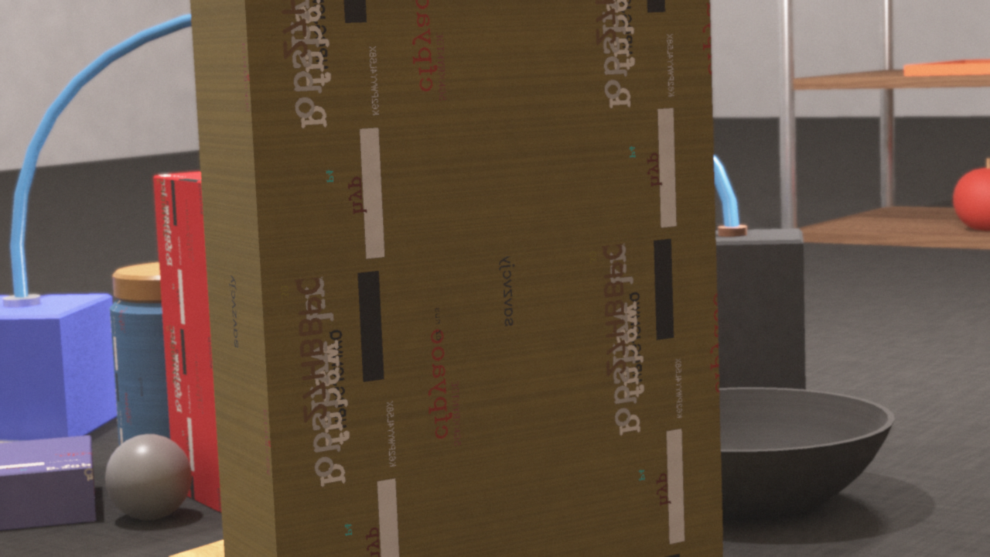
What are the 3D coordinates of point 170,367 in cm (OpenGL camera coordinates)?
(-17.1, -4.7, -93.9)

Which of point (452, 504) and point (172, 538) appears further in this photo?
point (172, 538)

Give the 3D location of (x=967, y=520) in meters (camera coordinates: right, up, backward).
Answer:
(0.222, -0.114, -0.838)

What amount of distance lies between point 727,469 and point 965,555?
11.1 cm

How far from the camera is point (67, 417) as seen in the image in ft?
3.503

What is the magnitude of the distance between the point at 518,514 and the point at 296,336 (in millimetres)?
115

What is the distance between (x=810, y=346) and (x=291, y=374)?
756 mm

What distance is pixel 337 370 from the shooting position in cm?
61.9

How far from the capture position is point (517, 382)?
656 mm

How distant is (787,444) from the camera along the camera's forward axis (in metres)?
0.929

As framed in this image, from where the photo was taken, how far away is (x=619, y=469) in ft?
2.239

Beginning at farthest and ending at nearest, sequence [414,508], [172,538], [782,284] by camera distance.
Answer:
[782,284]
[172,538]
[414,508]

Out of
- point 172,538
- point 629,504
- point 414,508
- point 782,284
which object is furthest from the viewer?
point 782,284

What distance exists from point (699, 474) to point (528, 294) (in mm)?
109

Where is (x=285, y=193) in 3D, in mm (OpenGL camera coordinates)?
(-71, 29, -603)

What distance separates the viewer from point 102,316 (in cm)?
112.5

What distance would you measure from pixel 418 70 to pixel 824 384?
61.1cm

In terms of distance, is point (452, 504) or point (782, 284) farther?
point (782, 284)

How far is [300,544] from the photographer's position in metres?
0.619

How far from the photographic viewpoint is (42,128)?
1134mm

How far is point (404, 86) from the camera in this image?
2.038 ft

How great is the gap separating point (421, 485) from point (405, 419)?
0.025 metres
